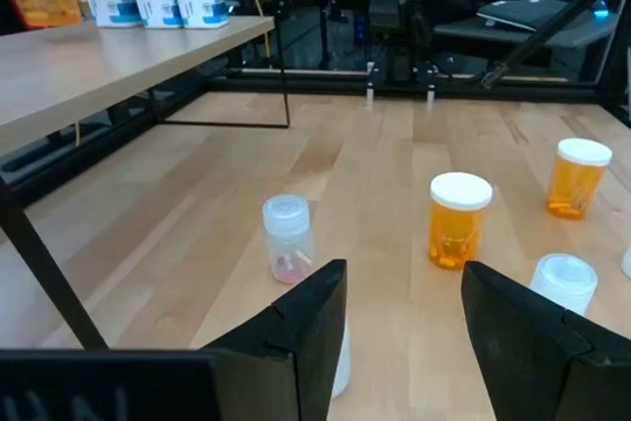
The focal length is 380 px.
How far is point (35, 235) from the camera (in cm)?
17.6
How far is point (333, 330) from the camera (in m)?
0.087
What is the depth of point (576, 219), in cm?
36.7
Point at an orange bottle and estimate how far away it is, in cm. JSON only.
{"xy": [583, 156], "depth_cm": 33.4}
